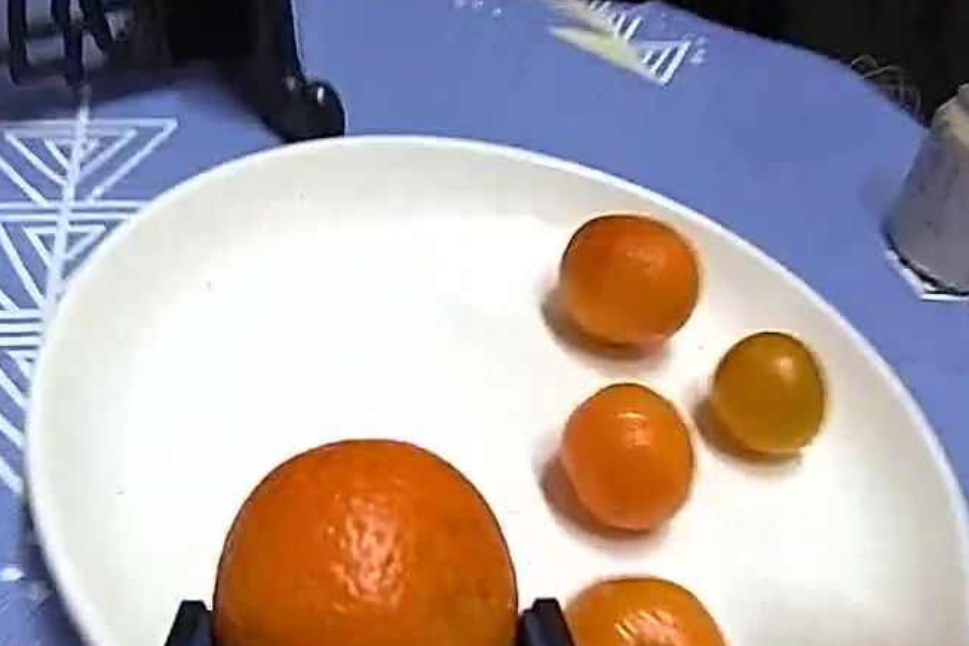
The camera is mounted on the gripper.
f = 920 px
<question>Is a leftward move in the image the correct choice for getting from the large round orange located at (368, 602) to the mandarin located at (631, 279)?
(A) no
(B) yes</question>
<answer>(A)</answer>
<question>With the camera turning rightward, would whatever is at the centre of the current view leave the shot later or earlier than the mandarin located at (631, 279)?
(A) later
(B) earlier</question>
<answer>(B)</answer>
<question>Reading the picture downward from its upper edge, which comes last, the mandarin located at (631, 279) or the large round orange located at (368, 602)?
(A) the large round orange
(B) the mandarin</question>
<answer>(A)</answer>
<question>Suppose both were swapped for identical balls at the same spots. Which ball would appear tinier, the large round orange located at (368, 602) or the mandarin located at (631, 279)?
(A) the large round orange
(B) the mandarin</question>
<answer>(B)</answer>
